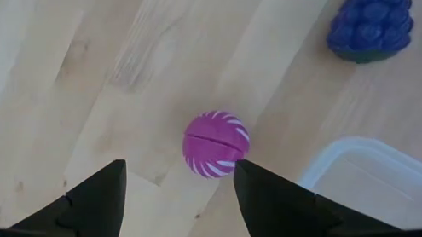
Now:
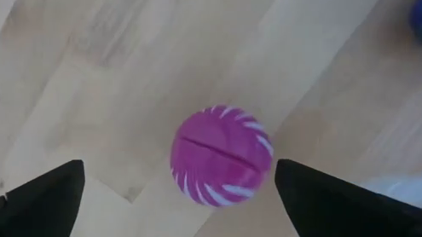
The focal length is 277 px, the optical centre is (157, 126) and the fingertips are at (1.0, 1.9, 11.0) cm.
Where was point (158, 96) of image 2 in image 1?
[170, 109]
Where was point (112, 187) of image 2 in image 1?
[144, 177]
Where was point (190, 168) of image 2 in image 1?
[196, 154]
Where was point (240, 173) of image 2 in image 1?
[229, 153]
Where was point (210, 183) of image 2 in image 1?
[210, 162]
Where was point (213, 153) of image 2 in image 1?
[209, 141]
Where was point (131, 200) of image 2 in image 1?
[159, 184]
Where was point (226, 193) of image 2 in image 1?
[221, 166]
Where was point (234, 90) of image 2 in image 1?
[221, 100]
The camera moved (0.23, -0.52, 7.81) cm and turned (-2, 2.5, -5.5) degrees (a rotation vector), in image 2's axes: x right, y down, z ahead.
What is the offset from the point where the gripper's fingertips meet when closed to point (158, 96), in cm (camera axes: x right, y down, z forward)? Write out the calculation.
In image 1: (170, 109)
Lens distortion: small
Corrected for the turn = (170, 109) rotated by (2, -2.5, 5.5) degrees = (160, 100)
Disparity in y = 100 − 96 = 4 px, too small to triangulate
Depth by eye ≈ 17.5 cm
Right of the camera = (x − centre x) × depth ÷ focal length = (158 − 157) × 17.5 ÷ 277 = 0.1 cm
Down from the camera = (y − centre y) × depth ÷ focal length = (96 − 126) × 17.5 ÷ 277 = -1.9 cm
From the fingertips = (right, down, depth) − fingertips = (0.1, -1.9, 17.5) − (1.0, 1.9, 11.0) = (-0.9, -3.8, 6.5) cm
If I closed now, would that point be between the fingertips? no
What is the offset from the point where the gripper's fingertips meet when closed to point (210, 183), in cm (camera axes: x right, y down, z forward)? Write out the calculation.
In image 1: (210, 162)
Lens distortion: small
Corrected for the turn = (210, 162) rotated by (2, -2.5, 5.5) degrees = (194, 156)
Disparity in y = 156 − 183 = -27 px
Pixels from centre = 156 − 126 = 30 px
Depth = (focal length × move down − pixels from centre × move ahead) ÷ disparity = (277 × (-0.52) − 30 × 7.81) ÷ (-27) = (-144.04 − 234.3) ÷ (-27) = -378.34 ÷ (-27) = 14.0 cm
Right of the camera = (x − centre x) × depth ÷ focal length = (210 − 157) × 14.0 ÷ 277 = 2.7 cm
Down from the camera = (y − centre y) × depth ÷ focal length = (183 − 126) × 14.0 ÷ 277 = 2.9 cm
From the fingertips = (right, down, depth) − fingertips = (2.7, 2.9, 14.0) − (1.0, 1.9, 11.0) = (1.7, 1.0, 3.0) cm
If I closed now, would that point be between the fingertips? no
